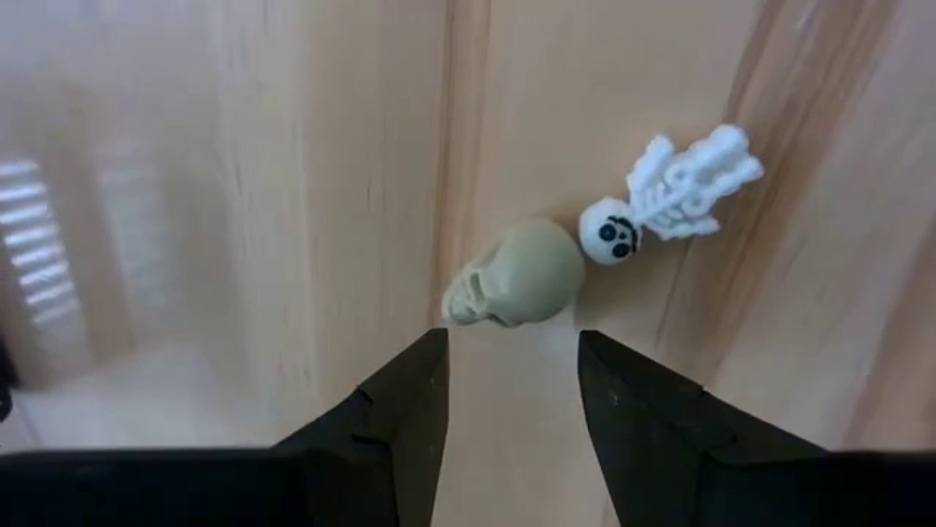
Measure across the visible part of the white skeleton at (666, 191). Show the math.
Real size ≈ 2.0 cm
Edge pixels: (651, 141), (681, 237)
Size in pixels = √((681 − 651)² + (237 − 141)²) = 101 px
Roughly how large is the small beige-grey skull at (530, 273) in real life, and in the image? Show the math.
Real size ≈ 2.8 cm
Edge pixels: (471, 322), (573, 238)
Size in pixels = √((573 − 471)² + (322 − 238)²) = 132 px
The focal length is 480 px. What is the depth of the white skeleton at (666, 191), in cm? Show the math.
Depth = focal length × real size ÷ size in pixels = 480 × 2.0 ÷ 101 = 9.5 cm
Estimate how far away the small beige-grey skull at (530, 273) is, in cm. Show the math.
Depth = focal length × real size ÷ size in pixels = 480 × 2.8 ÷ 132 = 10.2 cm
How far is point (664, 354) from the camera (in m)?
0.117
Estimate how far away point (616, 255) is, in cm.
9.6
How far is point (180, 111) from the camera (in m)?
0.108
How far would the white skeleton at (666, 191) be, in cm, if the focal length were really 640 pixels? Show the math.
Depth = focal length × real size ÷ size in pixels = 640 × 2.0 ÷ 101 = 12.7 cm
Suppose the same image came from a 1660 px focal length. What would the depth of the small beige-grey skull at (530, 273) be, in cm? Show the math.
Depth = focal length × real size ÷ size in pixels = 1660 × 2.8 ÷ 132 = 35.2 cm
